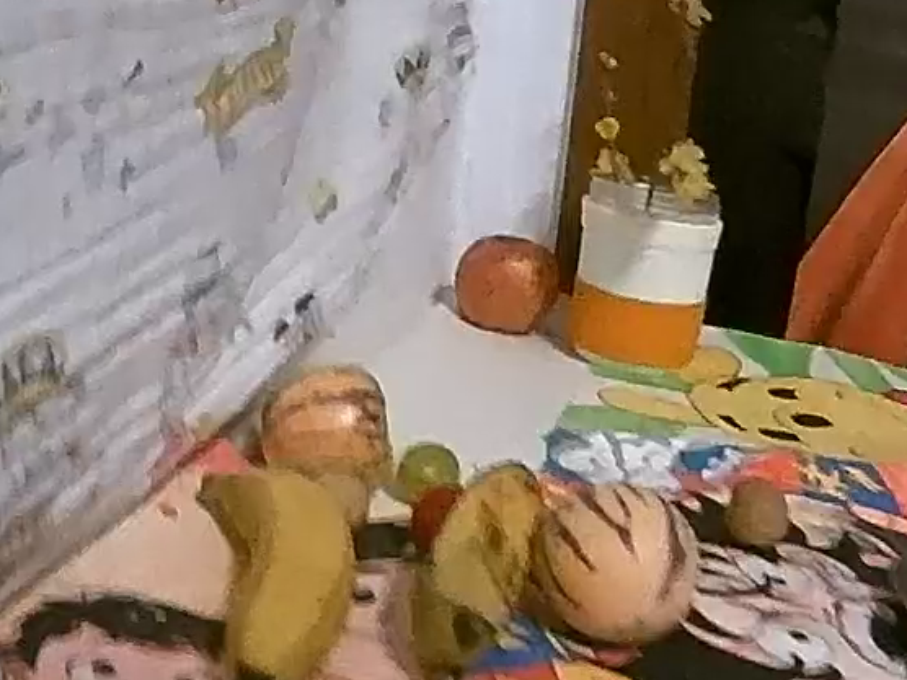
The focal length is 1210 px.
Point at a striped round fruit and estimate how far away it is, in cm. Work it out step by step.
Position in the image: (607, 551)
Edge pixels: (533, 554), (695, 573)
Apparent size = √((695 − 533)² + (573 − 554)²) = 163 px
Actual size ≈ 5.2 cm
Depth = focal length × actual size ÷ apparent size = 1210 × 5.2 ÷ 163 = 38.6 cm
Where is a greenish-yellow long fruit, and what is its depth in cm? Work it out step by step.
Position in the image: (281, 522)
Edge pixels: (232, 592), (354, 571)
Apparent size = √((354 − 232)² + (592 − 571)²) = 124 px
Actual size ≈ 3.7 cm
Depth = focal length × actual size ÷ apparent size = 1210 × 3.7 ÷ 124 = 36.1 cm
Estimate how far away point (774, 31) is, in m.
0.884
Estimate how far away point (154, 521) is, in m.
0.414
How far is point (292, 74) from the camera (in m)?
0.408
